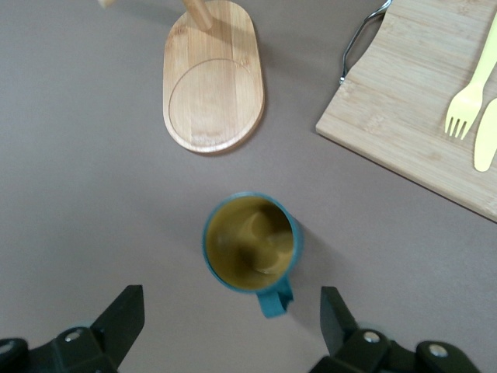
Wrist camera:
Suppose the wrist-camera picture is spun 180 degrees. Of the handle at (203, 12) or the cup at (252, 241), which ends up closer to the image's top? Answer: the cup
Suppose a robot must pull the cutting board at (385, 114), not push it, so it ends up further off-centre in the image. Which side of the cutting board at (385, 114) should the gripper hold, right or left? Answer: right
